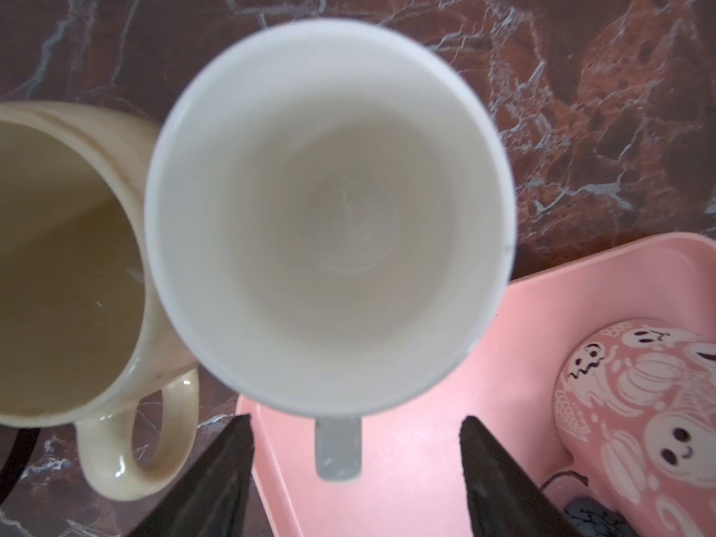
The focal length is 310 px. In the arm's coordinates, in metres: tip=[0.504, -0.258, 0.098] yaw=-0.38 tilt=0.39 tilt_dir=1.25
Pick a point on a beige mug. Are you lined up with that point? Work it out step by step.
Beige mug: pixel (48, 341)
Where the gripper would land: (358, 438)
Offset right in the image ≈ -0.111 m
Offset up in the image ≈ 0.021 m
Image right, in the arm's axes = (cos(yaw), sin(yaw)) = (cos(-0.38), sin(-0.38)) = (0.929, -0.371)
Image up, in the arm's axes = (-sin(yaw), cos(yaw)) = (0.371, 0.929)
Move = offset right × image right + offset up × image up = -0.111 × (0.929, -0.371) + 0.021 × (0.371, 0.929) = (-0.095, 0.061) m
New position = tip + move = (0.504, -0.258) + (-0.095, 0.061) = (0.409, -0.197) m
Length of the move = √((-0.095)² + 0.061²) = 0.113 m
Lined up (within 0.02 m)? 0.113 ≥ 0.02, so no
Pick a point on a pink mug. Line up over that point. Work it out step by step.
Pink mug: pixel (681, 422)
Where the gripper would land: (358, 438)
Offset right in the image ≈ 0.117 m
Offset up in the image ≈ -0.008 m (as if seen from straight overhead; perspective puts the point's pixel above the landing spot)
Image right, in the arm's axes = (cos(yaw), sin(yaw)) = (cos(-0.38), sin(-0.38)) = (0.929, -0.371)
Image up, in the arm's axes = (-sin(yaw), cos(yaw)) = (0.371, 0.929)
Move = offset right × image right + offset up × image up = 0.117 × (0.929, -0.371) + (-0.008) × (0.371, 0.929) = (0.106, -0.051) m
New position = tip + move = (0.504, -0.258) + (0.106, -0.051) = (0.610, -0.309) m
Length of the move = √(0.106² + (-0.051)²) = 0.118 m
Lined up already (within 0.02 m)? 0.118 ≥ 0.02, so no
